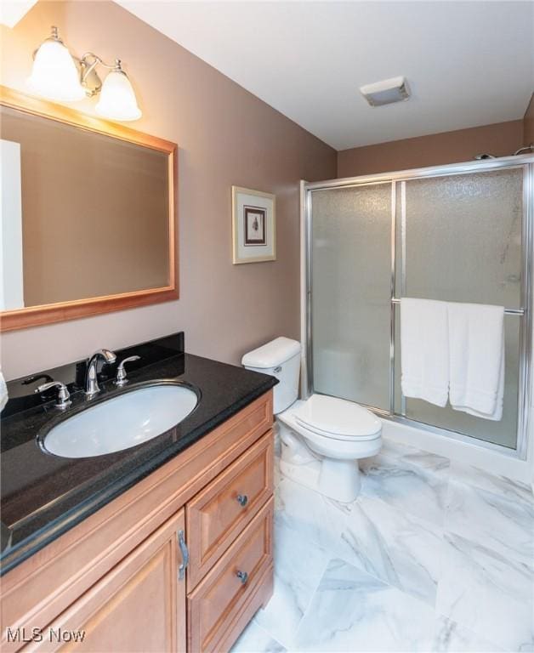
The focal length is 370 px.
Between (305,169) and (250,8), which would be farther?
(305,169)

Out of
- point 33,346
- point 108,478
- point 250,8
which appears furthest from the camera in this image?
point 250,8

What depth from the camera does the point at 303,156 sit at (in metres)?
2.73

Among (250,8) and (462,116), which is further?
(462,116)

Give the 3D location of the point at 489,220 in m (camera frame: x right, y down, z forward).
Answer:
(1.29, -0.62, 2.14)

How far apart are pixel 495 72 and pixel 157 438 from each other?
93.4 inches

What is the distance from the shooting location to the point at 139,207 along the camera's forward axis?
1.48 meters

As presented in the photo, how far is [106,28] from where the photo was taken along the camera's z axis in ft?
4.32

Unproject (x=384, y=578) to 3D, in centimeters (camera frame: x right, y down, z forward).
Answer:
(49, 104, 153)

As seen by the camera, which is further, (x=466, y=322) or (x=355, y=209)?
(x=355, y=209)

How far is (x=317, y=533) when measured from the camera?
177 centimetres

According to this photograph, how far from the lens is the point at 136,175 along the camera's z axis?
57.4 inches

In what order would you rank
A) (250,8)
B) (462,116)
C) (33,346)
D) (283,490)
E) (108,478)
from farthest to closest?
(462,116)
(283,490)
(250,8)
(33,346)
(108,478)

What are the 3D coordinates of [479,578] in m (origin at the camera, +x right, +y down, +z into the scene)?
(0.87, 1.04, 1.51)

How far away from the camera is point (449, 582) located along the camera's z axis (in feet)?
4.93

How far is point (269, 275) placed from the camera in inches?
95.3

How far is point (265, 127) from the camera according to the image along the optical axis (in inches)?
88.8

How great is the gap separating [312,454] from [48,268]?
5.75ft

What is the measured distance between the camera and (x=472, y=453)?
230 cm

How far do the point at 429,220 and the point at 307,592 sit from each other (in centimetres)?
211

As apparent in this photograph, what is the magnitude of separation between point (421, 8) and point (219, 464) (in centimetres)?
181

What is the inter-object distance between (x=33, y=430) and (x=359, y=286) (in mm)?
2198

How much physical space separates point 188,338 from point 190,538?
966 millimetres
